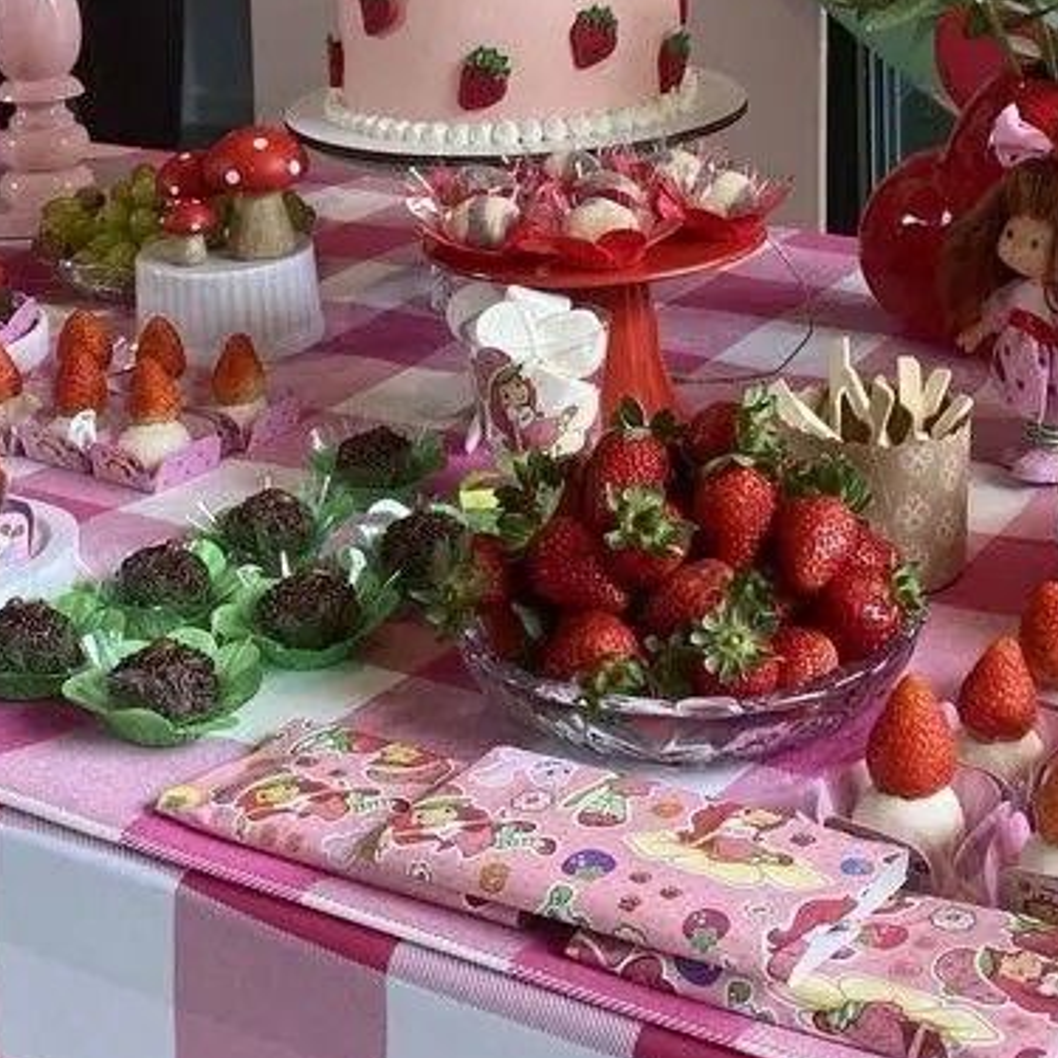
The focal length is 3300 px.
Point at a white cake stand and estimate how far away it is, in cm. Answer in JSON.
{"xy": [407, 153], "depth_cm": 178.1}
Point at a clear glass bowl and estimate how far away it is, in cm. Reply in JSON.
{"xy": [686, 718], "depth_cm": 132.7}
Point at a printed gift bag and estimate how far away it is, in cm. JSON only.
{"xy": [636, 861], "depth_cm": 126.4}
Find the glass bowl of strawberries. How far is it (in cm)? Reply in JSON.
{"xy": [681, 591], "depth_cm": 134.5}
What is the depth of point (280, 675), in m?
1.46
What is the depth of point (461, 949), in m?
1.24
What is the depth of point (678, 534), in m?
1.36
